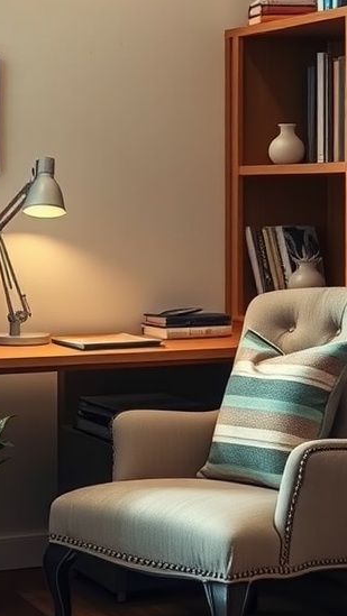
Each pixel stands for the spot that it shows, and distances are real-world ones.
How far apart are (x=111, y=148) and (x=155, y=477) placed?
1.24 metres

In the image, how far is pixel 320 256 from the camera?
4.66 m

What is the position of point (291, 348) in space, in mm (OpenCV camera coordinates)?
(326, 111, 3975)

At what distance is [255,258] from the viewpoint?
4.68 meters

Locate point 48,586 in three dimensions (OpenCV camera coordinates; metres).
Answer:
(-0.33, 0.75, 3.92)

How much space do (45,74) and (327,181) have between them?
1023 millimetres

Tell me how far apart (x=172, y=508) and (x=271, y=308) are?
2.79 feet

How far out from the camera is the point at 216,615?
10.9 feet

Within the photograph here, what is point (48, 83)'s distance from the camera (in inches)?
177

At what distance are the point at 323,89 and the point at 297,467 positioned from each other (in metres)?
1.56

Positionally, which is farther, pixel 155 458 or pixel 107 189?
pixel 107 189

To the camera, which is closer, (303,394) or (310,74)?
(303,394)

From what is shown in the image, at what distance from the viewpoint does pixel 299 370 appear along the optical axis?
3.66 m

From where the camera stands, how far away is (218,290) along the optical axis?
4782 mm

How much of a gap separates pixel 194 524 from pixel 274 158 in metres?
1.60

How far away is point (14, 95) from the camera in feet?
14.6

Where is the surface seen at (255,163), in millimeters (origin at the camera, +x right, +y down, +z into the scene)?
(272, -480, 4736)

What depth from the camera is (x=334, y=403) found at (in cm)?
369

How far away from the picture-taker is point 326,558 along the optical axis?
11.4 ft

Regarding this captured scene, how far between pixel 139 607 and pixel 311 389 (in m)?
0.89

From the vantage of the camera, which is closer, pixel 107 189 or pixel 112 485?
pixel 112 485
